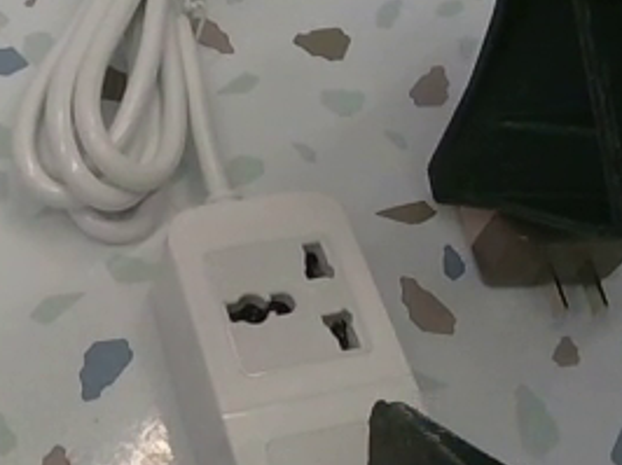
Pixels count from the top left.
camera distance pixel (405, 115) minus pixel (78, 26) (inches): 2.3
range pixel (195, 316) to pixel (546, 382) (inches): 4.3
distance camera to pixel (249, 300) (inches): 8.8
depth of pixel (43, 45) (inches): 11.2
